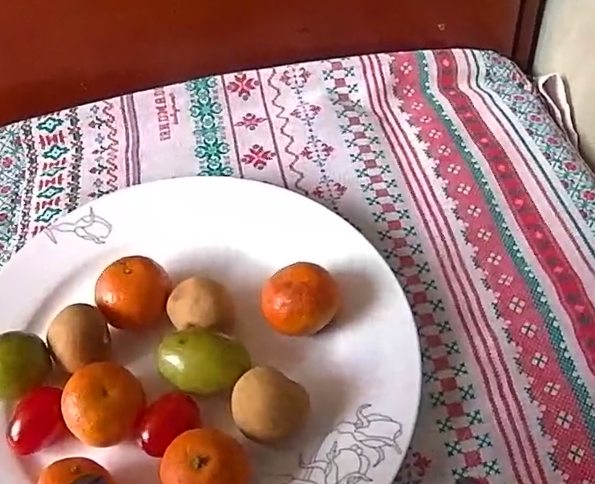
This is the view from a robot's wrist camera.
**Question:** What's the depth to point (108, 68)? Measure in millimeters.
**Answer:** 352 millimetres.

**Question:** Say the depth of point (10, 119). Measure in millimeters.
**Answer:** 363 millimetres.

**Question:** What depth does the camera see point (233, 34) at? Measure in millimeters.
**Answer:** 351 millimetres.

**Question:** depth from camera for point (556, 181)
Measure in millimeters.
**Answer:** 303 millimetres.

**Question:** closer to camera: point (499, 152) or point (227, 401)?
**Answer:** Point (227, 401).

